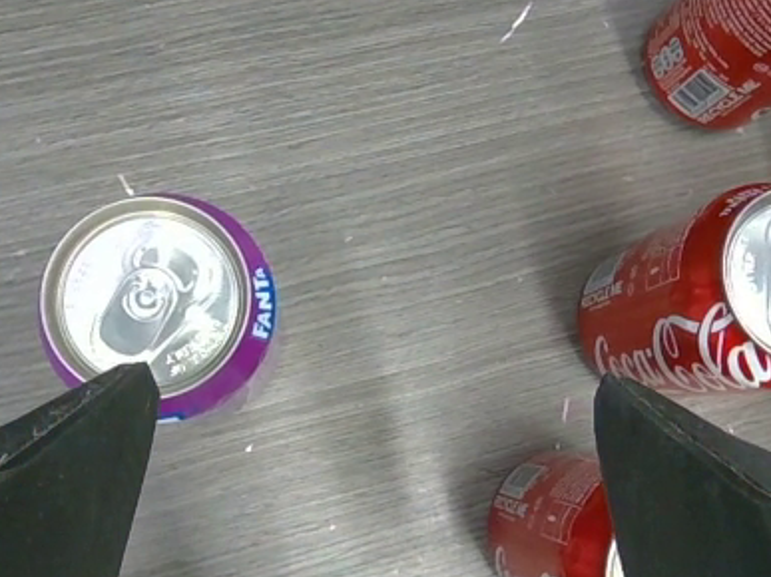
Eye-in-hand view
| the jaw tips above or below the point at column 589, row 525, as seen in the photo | above |
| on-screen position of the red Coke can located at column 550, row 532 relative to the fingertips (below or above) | below |
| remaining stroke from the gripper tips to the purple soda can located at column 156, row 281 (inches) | 2 |
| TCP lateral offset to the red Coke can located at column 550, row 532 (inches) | right 2 |
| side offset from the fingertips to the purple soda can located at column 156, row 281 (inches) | left 2 |
